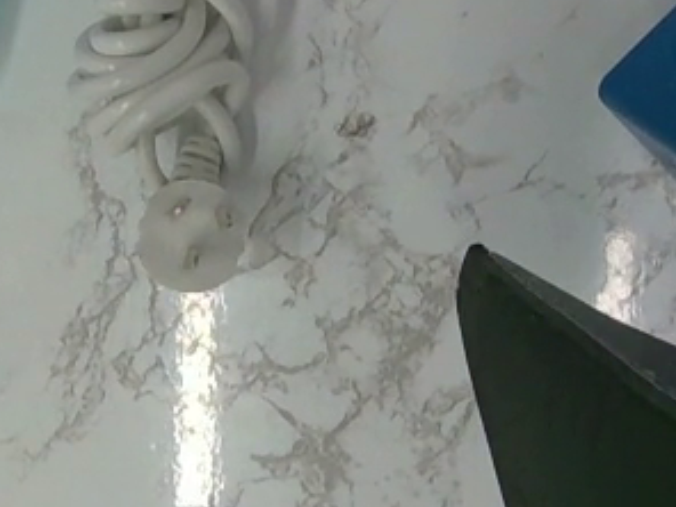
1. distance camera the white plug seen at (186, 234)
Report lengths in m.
The depth is 0.270 metres.
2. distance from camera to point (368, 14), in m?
The depth is 0.293 metres.
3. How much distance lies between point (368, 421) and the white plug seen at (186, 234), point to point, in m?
~0.090 metres
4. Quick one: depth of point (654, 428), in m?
The camera is 0.090 metres from point (654, 428).
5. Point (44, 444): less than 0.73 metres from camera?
yes
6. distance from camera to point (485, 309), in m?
Roughly 0.141 metres from the viewpoint.
